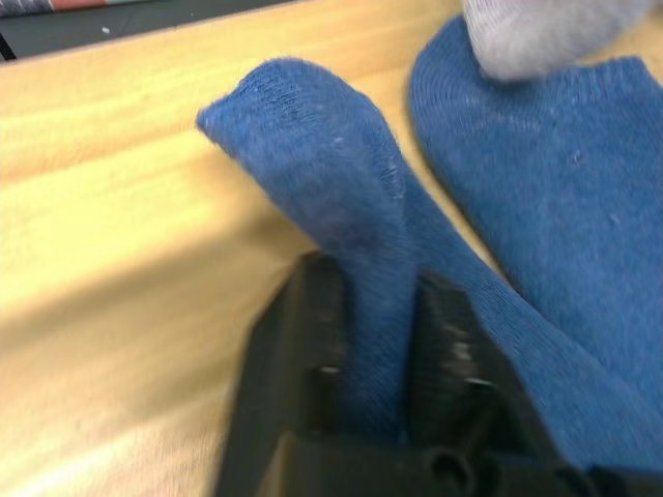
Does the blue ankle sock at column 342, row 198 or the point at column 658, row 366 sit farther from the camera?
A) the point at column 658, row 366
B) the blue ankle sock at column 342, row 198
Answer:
A)
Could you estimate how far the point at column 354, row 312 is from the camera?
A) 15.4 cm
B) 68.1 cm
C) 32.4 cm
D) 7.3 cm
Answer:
D)
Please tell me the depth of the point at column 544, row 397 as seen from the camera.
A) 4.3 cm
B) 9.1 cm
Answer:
B)
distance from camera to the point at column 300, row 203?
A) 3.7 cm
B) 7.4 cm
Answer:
B)
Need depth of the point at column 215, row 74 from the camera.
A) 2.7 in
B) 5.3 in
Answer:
B)
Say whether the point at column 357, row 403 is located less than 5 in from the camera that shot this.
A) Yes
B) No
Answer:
A)
